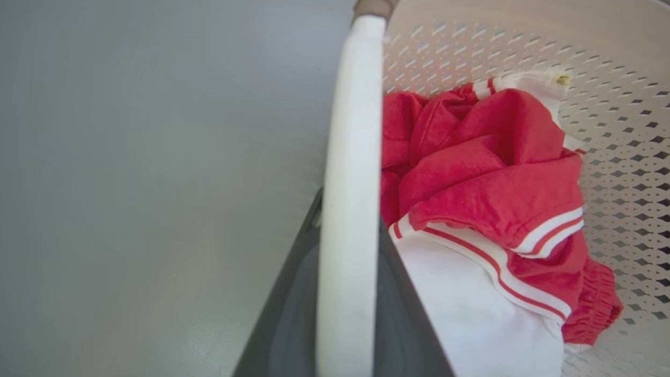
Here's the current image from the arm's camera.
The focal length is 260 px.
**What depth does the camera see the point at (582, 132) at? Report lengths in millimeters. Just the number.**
199

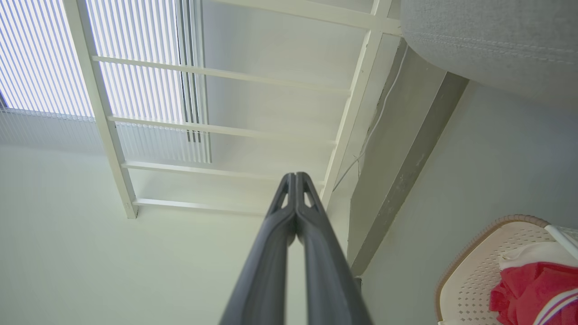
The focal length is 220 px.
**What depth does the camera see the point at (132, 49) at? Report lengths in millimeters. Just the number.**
715

